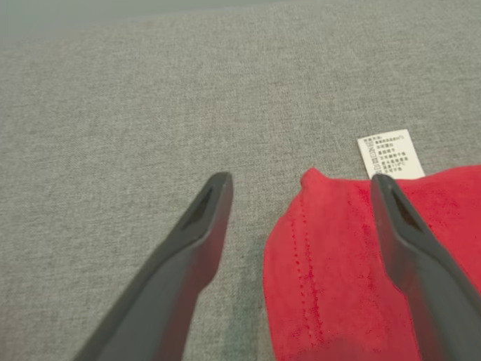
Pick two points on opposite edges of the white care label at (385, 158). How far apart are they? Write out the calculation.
Real size ~ 2.6 cm
Endpoints: (364, 163), (415, 152)
Apparent size = sqrt((415 - 364)**2 + (163 - 152)**2) = 52 px
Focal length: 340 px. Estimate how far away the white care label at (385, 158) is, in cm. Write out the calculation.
Depth = focal length * real size / apparent size = 340 * 2.6 / 52 = 17.0 cm
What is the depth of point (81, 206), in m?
0.163
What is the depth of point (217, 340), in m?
0.130
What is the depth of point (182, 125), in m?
0.186
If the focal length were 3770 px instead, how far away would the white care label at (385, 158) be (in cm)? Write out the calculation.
Depth = focal length * real size / apparent size = 3770 * 2.6 / 52 = 188.5 cm
